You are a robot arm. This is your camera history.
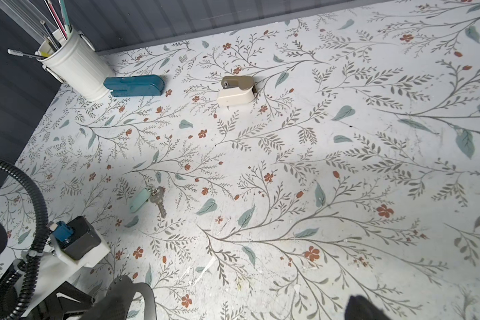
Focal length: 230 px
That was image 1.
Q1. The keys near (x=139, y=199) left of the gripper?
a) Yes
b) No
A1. a)

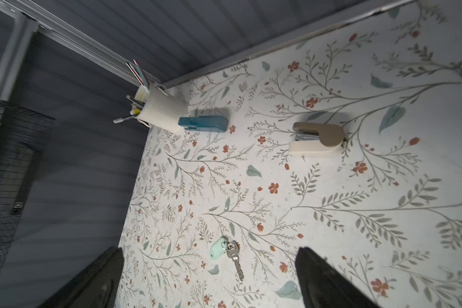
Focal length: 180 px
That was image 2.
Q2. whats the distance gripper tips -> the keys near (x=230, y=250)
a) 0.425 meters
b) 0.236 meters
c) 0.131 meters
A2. b)

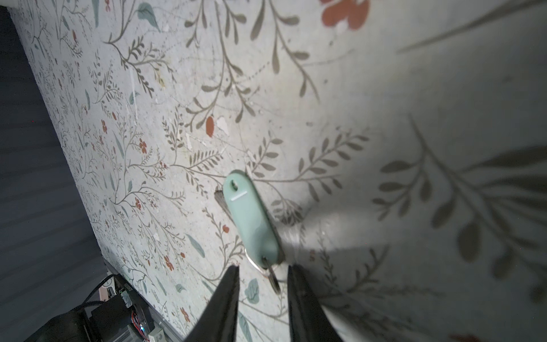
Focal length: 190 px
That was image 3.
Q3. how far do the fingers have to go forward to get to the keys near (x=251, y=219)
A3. 0.016 meters.

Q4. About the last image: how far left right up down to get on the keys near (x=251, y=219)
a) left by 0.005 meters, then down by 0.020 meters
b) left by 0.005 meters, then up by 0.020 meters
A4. b)

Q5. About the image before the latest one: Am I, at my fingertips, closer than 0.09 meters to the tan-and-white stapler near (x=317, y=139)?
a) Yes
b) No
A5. b)

